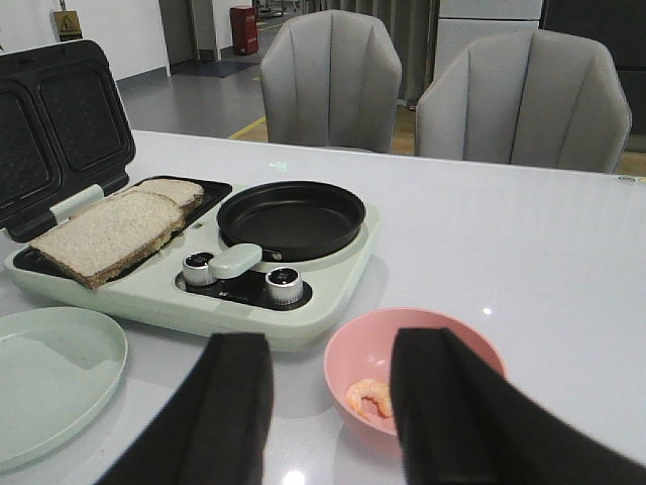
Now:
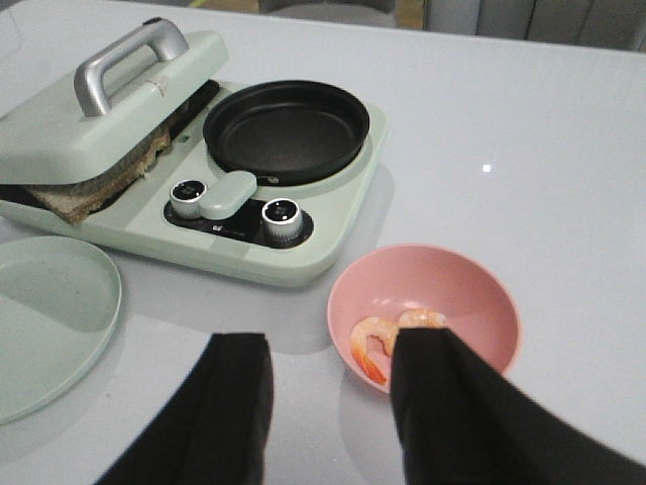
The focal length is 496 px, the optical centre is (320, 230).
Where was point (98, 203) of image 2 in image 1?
[117, 271]
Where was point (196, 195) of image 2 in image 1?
[206, 263]
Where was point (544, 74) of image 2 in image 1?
[523, 188]
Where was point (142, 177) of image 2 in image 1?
[158, 252]
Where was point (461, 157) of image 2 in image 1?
[451, 250]
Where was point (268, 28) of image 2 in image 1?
[278, 153]
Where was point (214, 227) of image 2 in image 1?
[220, 293]
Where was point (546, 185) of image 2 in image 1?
[531, 274]
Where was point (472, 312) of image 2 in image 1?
hidden
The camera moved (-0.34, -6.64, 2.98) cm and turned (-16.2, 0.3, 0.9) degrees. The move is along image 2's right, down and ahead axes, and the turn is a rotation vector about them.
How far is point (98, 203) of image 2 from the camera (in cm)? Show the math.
In image 1: (117, 271)
Lens distortion: small
Corrected for the turn = (117, 271) rotated by (16.2, -0.3, -0.9) degrees = (110, 133)
Parallax in y = 133 − 203 = -70 px
Pixels from centre = 133 − 230 = -97 px
Depth = (focal length × move down − pixels from centre × move ahead) ÷ parallax = (496 × (-6.64) − (-97) × 2.98) ÷ (-70) = (-3293.44 − (-289.06)) ÷ (-70) = -3004.38 ÷ (-70) = 42.9 cm
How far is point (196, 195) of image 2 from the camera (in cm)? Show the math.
In image 1: (206, 263)
Lens distortion: small
Corrected for the turn = (206, 263) rotated by (16.2, -0.3, -0.9) degrees = (200, 123)
Parallax in y = 123 − 195 = -72 px
Pixels from centre = 123 − 230 = -107 px
Depth = (focal length × move down − pixels from centre × move ahead) ÷ parallax = (496 × (-6.64) − (-107) × 2.98) ÷ (-72) = (-3293.44 − (-318.86)) ÷ (-72) = -2974.58 ÷ (-72) = 41.3 cm
